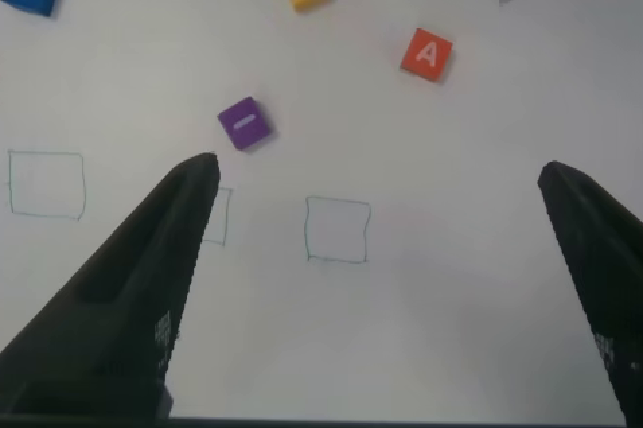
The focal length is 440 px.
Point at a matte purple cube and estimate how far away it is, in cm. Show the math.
Pixel: (245, 124)
Edges: (234, 104), (256, 141)
Span in pixels = sqrt((256 - 234)**2 + (141 - 104)**2) = 43 px
True span ~ 3.2 cm
Distance = focal length * true span / span in pixels = 440 * 3.2 / 43 = 32.7 cm
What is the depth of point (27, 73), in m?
0.336
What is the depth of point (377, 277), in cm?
34.4
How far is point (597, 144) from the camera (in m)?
0.348
